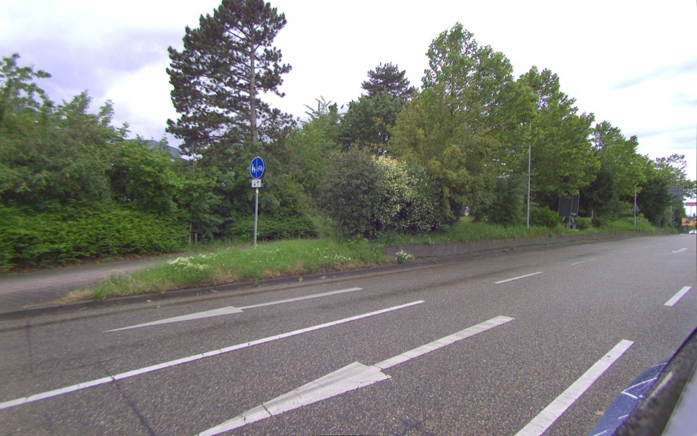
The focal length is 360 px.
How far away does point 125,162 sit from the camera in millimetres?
12392

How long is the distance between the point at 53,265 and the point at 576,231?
2899cm

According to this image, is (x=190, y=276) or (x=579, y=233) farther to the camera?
(x=579, y=233)

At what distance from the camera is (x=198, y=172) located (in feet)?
61.6

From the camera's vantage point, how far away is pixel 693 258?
1429cm

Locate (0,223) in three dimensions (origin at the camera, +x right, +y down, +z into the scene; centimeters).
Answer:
(-861, 24, 903)

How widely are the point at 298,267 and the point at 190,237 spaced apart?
870 cm

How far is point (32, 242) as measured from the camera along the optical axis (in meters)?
9.63

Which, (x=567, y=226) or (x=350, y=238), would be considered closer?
(x=350, y=238)

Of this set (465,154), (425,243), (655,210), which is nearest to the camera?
(425,243)

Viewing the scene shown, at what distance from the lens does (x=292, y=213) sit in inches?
810

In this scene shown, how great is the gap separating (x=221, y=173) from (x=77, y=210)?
7848 mm

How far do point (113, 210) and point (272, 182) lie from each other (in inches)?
349

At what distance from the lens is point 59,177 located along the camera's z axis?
1007 centimetres

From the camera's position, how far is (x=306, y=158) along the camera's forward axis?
2958cm

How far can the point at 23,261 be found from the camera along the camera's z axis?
9757 millimetres

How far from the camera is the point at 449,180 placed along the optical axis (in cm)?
1422

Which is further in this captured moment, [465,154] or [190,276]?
[465,154]

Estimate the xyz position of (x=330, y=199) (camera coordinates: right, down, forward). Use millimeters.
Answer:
(-459, -462, 12290)

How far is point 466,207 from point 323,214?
29.5 ft

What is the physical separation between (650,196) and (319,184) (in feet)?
195

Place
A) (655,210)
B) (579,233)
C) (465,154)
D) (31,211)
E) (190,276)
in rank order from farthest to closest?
(655,210) > (579,233) > (465,154) > (31,211) > (190,276)

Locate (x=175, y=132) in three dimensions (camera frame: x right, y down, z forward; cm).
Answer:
(-982, -458, 2101)
